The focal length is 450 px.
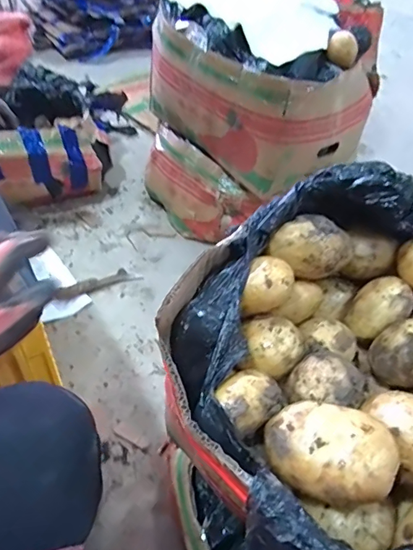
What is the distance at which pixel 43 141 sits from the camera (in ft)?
3.790

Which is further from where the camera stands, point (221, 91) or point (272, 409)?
point (221, 91)

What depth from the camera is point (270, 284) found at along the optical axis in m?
0.437

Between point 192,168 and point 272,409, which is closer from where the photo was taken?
point 272,409

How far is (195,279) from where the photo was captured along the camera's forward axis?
446mm

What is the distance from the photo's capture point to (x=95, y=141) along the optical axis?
1.275 meters

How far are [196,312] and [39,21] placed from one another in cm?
215.3

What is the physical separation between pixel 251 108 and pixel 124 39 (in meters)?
1.528

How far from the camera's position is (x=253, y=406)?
14.40 inches

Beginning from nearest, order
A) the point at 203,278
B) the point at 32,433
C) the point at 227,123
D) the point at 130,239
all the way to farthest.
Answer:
the point at 32,433, the point at 203,278, the point at 227,123, the point at 130,239

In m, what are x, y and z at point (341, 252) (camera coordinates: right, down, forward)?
(0.141, -0.023, 0.481)

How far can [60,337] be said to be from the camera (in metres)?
0.996

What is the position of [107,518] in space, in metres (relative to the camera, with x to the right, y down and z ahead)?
(-0.167, 0.411, 0.747)

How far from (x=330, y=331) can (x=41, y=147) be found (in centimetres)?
95.9

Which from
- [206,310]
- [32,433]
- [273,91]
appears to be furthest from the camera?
[273,91]

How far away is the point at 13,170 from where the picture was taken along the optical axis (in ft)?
3.775

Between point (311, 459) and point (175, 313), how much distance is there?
176 mm

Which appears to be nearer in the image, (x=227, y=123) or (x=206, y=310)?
(x=206, y=310)

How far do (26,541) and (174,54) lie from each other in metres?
0.912

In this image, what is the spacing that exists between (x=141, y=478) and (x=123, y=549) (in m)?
0.114

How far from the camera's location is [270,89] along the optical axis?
2.747 feet

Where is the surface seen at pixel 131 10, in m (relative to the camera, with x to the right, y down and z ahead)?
(-0.331, -1.174, 2.034)

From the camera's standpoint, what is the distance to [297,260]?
477mm
